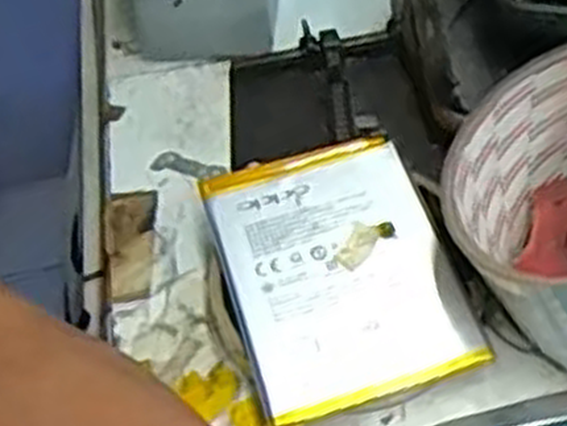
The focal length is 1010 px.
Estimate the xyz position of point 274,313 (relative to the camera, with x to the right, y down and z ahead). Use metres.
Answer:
(-0.002, 0.028, 0.285)

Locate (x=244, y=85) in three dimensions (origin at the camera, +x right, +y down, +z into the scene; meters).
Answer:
(-0.015, -0.049, 0.387)

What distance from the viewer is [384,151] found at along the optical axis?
1.029 ft

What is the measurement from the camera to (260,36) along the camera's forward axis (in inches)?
15.77

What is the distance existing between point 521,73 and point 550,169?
38 mm

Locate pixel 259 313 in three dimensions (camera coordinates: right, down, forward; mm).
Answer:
(-7, 28, 286)

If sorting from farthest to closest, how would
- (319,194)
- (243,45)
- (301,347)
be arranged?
1. (243,45)
2. (319,194)
3. (301,347)

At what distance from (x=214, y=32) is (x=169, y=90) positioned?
30 millimetres

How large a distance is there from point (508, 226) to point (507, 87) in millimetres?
44

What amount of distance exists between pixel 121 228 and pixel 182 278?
32 millimetres

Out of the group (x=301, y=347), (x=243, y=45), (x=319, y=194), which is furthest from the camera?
(x=243, y=45)

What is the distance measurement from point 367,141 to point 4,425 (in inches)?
6.13

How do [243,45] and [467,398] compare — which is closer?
[467,398]

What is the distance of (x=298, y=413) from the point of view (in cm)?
26.7

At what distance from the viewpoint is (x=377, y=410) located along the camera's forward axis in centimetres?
28.2

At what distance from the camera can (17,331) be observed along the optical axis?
22.3 cm

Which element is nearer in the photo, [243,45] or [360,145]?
[360,145]

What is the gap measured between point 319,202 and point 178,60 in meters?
0.126

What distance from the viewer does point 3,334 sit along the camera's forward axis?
0.223m

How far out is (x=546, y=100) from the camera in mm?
293

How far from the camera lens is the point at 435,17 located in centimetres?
34.9

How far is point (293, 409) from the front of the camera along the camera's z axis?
267 mm

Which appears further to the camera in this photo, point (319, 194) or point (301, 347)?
point (319, 194)
